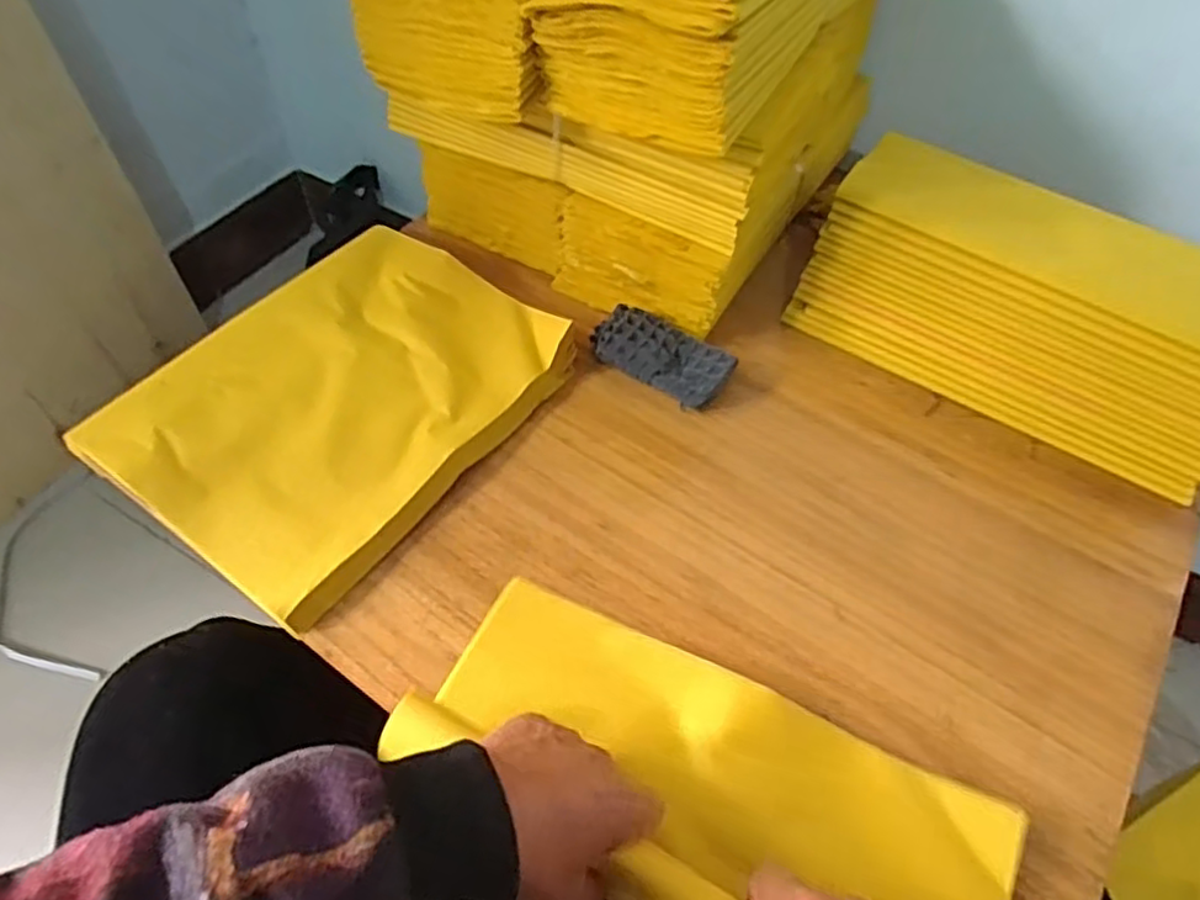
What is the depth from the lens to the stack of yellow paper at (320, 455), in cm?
56.1
